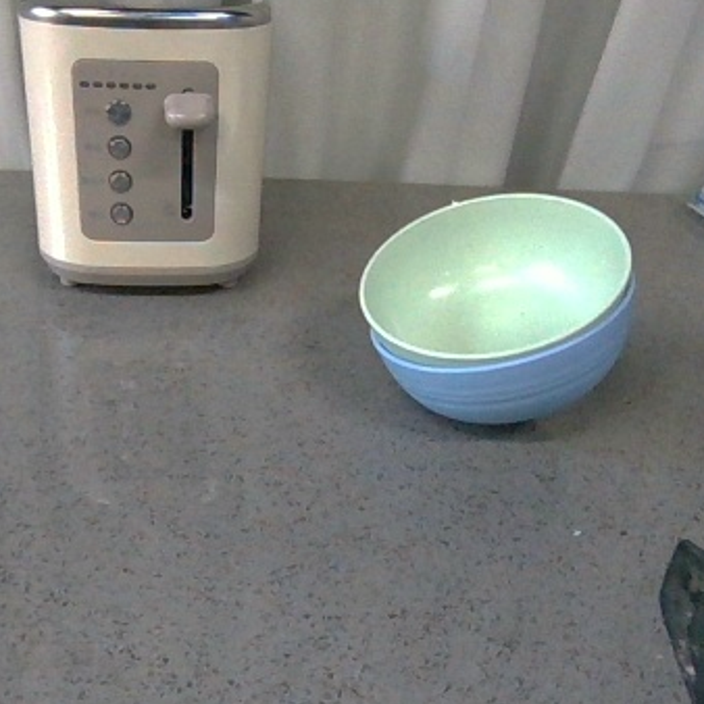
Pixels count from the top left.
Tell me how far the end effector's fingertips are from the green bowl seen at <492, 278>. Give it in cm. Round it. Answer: 42 cm
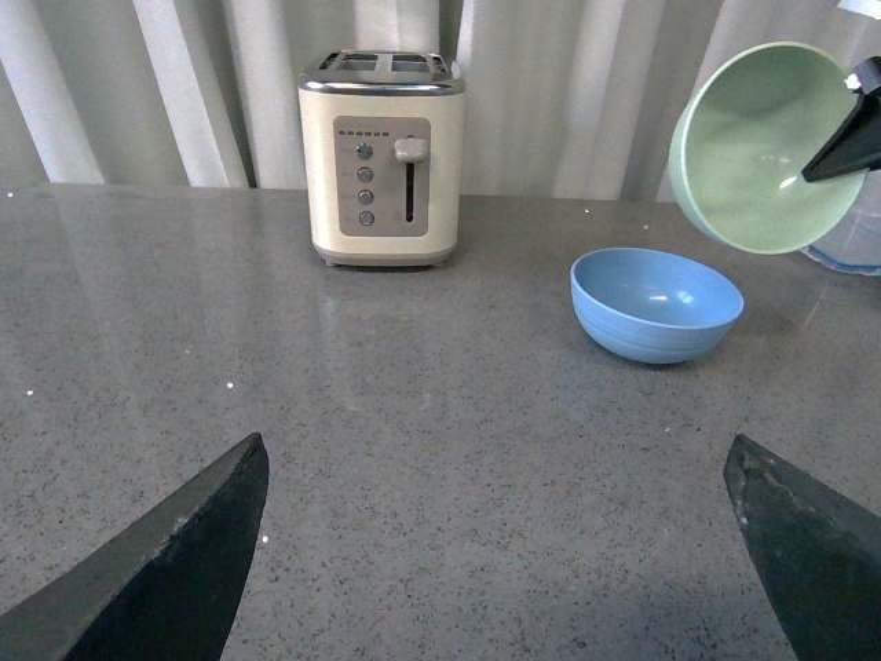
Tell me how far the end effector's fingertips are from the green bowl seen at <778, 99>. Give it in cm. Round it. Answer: 44 cm
